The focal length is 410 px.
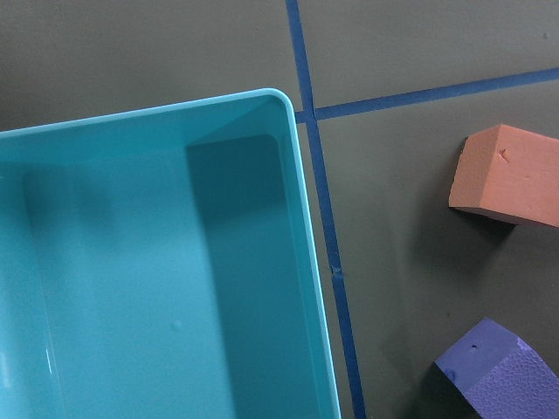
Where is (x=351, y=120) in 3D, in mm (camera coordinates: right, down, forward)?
(60, -77, 339)

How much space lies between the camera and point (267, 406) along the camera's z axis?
0.346m

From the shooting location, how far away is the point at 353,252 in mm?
343

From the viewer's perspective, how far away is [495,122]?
13.34 inches

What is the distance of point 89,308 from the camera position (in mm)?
342

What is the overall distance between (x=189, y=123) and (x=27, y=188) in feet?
0.552

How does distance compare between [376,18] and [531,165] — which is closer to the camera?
[531,165]

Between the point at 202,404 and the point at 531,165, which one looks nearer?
the point at 531,165

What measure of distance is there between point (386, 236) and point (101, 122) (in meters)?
0.233

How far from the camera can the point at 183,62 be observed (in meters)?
0.338

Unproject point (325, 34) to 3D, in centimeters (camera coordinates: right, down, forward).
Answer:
(3.8, -14.7, 33.6)

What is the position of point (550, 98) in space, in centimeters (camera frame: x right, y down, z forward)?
(22.6, -9.5, 33.8)

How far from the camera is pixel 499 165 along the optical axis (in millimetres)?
288

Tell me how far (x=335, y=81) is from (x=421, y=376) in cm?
26.1

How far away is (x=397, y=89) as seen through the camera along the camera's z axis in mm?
338

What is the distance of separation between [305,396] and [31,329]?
0.763 ft

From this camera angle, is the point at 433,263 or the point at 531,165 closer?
the point at 531,165

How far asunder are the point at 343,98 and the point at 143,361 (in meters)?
0.279

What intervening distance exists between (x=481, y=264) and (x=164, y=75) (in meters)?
0.310

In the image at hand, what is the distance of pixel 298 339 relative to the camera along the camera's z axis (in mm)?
344

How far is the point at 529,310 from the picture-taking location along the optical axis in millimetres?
345
